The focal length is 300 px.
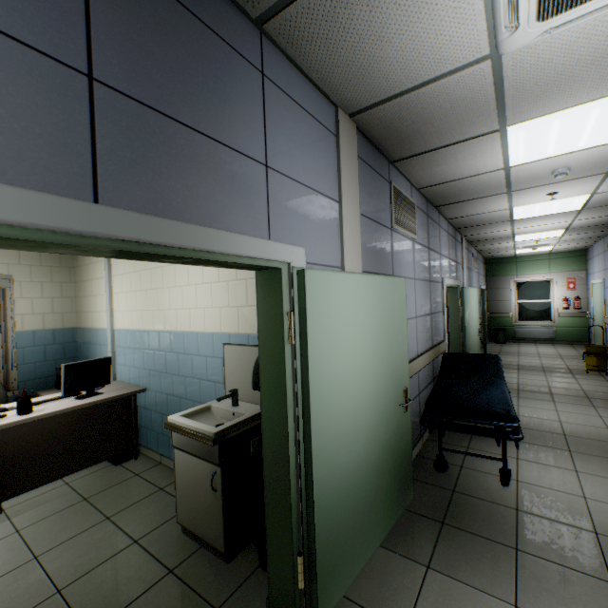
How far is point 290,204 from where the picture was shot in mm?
1776

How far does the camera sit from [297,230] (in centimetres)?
183

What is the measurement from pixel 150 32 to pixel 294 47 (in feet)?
2.90

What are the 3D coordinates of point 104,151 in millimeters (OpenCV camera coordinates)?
(-641, -491, 979)

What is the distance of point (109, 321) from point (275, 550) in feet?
12.4

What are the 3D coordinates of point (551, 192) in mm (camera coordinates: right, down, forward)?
(3523, -1589, 4328)

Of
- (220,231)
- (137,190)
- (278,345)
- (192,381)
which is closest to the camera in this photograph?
(137,190)

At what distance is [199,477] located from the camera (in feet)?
7.56

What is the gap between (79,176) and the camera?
3.02 ft

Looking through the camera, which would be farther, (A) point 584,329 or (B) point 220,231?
(A) point 584,329

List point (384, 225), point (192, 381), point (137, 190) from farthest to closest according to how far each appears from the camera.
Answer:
1. point (192, 381)
2. point (384, 225)
3. point (137, 190)

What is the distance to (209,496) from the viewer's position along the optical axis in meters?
2.24

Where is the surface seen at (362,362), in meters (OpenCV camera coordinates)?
(0.41, 0.41, 2.15)

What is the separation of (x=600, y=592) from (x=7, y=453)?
186 inches

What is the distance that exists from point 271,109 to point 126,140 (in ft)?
2.98

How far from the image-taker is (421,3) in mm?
1472

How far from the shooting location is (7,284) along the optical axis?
439cm

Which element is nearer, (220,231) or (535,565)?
(220,231)

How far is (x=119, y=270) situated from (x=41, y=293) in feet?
5.52

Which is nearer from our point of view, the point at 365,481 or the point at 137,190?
the point at 137,190

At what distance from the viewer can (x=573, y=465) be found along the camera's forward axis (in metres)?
3.26

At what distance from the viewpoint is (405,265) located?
355 centimetres

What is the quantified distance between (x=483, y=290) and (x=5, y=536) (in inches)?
406
